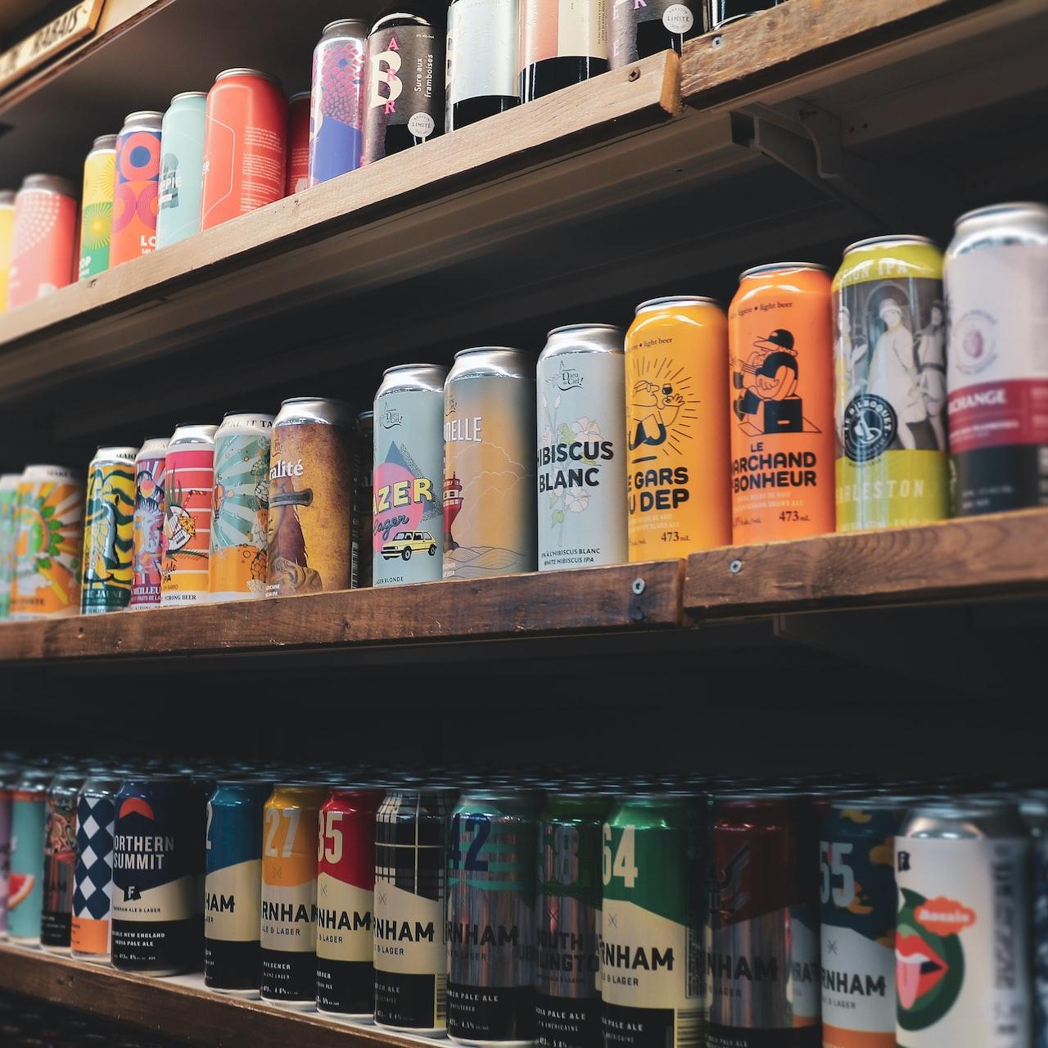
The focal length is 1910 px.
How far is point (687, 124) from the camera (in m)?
1.152
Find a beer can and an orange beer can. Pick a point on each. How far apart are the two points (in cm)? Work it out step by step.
Beer can: at (890, 385), depth ≈ 103.6 cm
Orange beer can: at (782, 403), depth ≈ 108.4 cm
Difference across the image ≈ 5.2 cm
Depth difference = 108.4 - 103.6 = 4.8 cm
Total distance = √(difference across the image² + depth difference²) = √(5.2² + 4.8²) = 7.1 cm
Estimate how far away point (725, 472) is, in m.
1.129
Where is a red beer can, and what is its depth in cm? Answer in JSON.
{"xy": [346, 901], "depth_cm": 129.0}
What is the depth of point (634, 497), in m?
1.147
